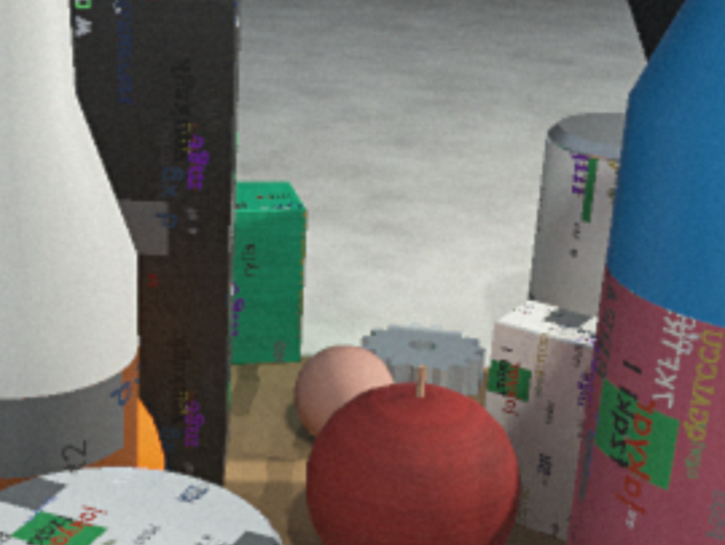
Order the point at (396,404) and the gear near (433,350) by distance to the camera: which is closest? Use a full sentence.
Answer:
Depth-wise, of the point at (396,404) and the gear near (433,350), the nearer is the point at (396,404).
How much distance separates the camera from the bottle near (1,224)? Use a full sentence.
Answer:
The depth of the bottle near (1,224) is 0.30 m.
So how far is the gear near (433,350) from the bottle near (1,224)? Use a full sentence.
Answer:
From the gear near (433,350) to the bottle near (1,224) it is 0.33 m.
